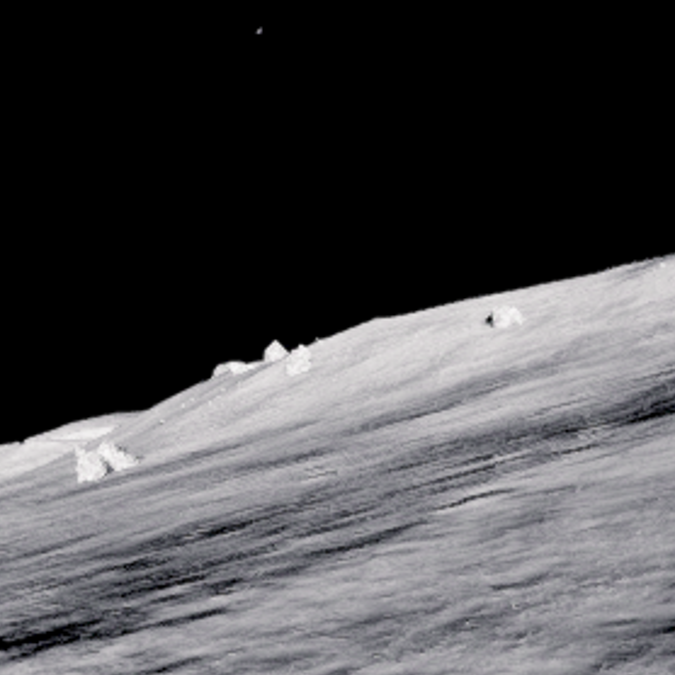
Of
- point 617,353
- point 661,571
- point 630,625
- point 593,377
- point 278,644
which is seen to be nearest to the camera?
point 630,625

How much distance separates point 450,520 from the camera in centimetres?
1824

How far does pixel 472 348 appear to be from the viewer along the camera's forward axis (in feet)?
260

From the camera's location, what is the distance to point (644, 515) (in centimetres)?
1455

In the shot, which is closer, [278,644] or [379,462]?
[278,644]

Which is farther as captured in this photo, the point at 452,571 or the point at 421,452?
the point at 421,452

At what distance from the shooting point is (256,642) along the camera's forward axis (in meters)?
12.7

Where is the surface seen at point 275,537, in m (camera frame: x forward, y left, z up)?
(21.85, 1.86, -5.34)

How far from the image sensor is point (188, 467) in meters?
59.1

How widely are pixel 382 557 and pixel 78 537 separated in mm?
22921

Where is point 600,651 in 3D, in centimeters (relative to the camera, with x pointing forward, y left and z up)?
(929, -273, -332)

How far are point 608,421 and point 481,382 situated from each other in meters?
32.5

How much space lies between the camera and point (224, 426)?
3157 inches

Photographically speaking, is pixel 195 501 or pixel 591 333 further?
pixel 591 333

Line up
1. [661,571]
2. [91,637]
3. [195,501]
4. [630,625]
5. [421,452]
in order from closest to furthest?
[630,625], [661,571], [91,637], [421,452], [195,501]

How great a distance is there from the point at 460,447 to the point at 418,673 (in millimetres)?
22001

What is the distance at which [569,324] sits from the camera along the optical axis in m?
77.6

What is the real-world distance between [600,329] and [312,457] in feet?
124

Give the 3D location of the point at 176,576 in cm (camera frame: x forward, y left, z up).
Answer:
(1986, 417, -589)

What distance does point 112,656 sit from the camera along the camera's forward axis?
13.9 m

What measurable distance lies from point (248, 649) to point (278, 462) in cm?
3258

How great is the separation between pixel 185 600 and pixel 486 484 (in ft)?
28.8

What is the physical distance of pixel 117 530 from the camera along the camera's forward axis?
33892 mm
